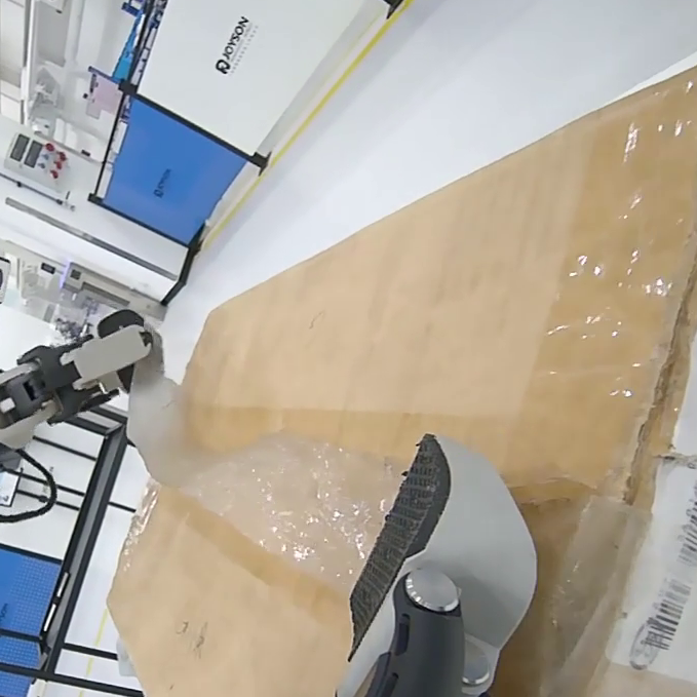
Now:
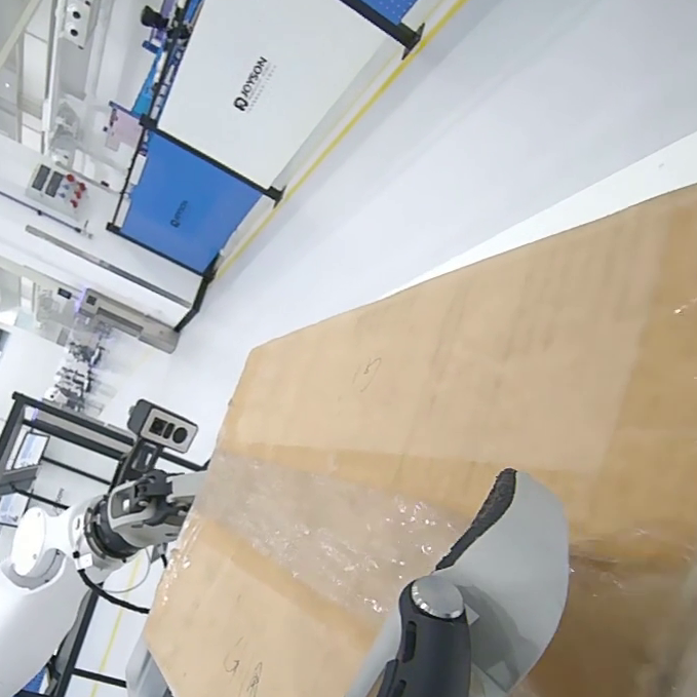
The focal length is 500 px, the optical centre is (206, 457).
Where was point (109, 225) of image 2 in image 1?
[91, 196]
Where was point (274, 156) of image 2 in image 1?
[258, 121]
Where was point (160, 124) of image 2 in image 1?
[140, 89]
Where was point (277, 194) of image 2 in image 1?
[262, 161]
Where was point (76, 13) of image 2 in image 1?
out of view
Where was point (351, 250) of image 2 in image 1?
[337, 218]
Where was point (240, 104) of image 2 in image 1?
[222, 66]
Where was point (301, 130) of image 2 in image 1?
[286, 94]
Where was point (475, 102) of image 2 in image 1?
[462, 61]
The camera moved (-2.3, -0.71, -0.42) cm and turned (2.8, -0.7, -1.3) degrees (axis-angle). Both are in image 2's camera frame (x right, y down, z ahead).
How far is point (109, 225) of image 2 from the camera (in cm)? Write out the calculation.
In image 1: (91, 196)
Lens distortion: small
Without the rotation = (91, 196) rotated by (-2.8, 0.7, 1.3) degrees = (106, 225)
Disparity in x = 106 - 109 = -3 px, too small to triangulate
Depth ≈ 424.7 cm
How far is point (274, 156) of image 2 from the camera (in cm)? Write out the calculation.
In image 1: (258, 121)
Lens distortion: too large to triangulate
Depth ≈ 344.3 cm
